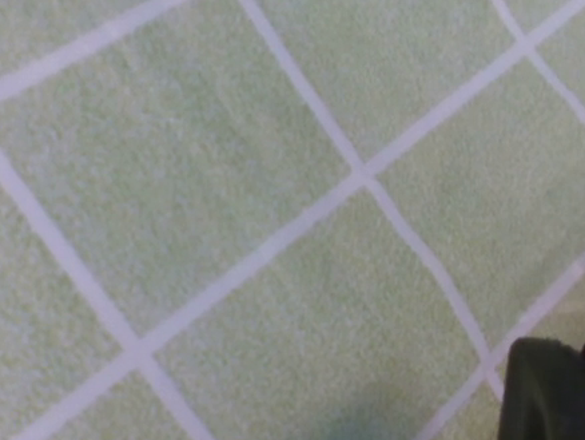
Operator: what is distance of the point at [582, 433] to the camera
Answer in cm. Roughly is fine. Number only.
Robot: 7
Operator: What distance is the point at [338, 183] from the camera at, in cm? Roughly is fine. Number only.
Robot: 13
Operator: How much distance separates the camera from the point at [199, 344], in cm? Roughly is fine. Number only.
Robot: 11
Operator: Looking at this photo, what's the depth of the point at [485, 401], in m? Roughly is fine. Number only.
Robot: 0.14
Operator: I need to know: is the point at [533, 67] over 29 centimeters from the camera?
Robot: no
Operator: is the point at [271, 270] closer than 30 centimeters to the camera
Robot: yes
